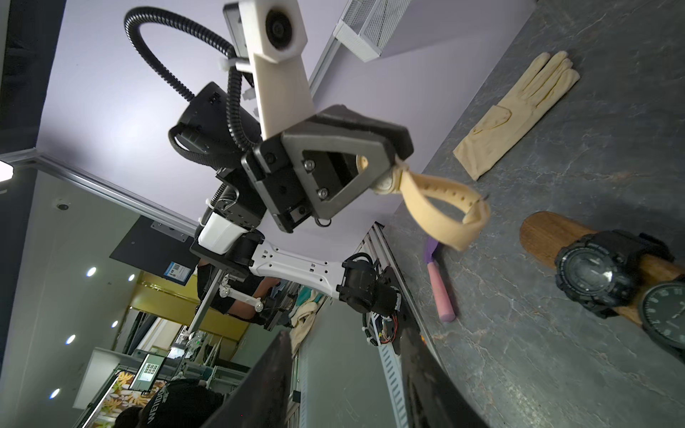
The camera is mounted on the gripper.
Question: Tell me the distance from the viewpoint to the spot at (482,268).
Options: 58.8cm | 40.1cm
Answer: 40.1cm

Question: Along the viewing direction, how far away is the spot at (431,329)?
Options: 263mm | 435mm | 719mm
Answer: 435mm

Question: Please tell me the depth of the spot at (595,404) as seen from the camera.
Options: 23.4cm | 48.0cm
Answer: 23.4cm

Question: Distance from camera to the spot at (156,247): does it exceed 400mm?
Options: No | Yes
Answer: Yes

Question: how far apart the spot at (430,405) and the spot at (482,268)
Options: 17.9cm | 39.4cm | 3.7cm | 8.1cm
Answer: 39.4cm

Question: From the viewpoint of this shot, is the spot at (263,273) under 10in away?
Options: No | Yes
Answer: No

